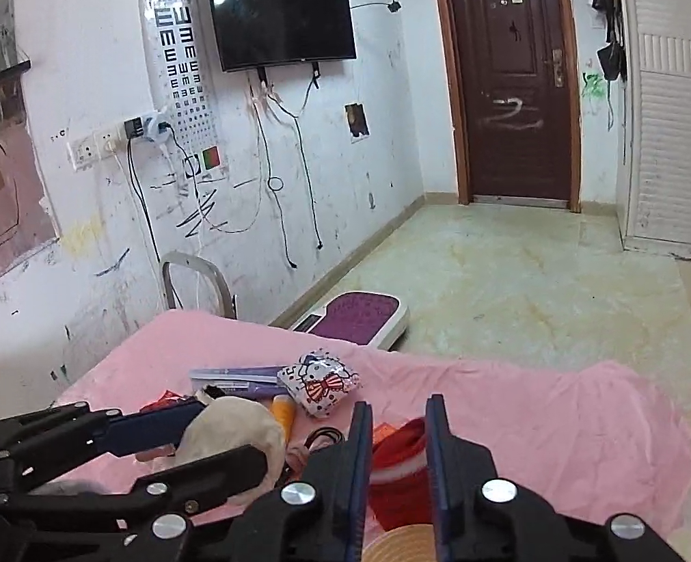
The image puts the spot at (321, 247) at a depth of 2.08m.
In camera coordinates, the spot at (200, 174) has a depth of 1.40m.
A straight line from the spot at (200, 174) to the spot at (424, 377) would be 1.29m long.
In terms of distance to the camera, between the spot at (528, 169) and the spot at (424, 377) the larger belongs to the spot at (528, 169).
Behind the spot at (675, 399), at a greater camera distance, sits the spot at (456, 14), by 1.36m.
